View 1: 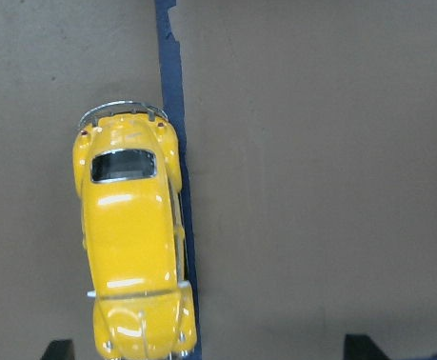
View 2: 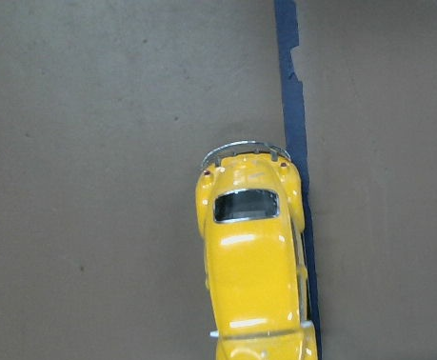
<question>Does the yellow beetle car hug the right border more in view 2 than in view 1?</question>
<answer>yes</answer>
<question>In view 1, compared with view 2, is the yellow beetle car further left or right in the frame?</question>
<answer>left</answer>
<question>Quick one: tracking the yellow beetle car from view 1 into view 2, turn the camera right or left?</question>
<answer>right</answer>
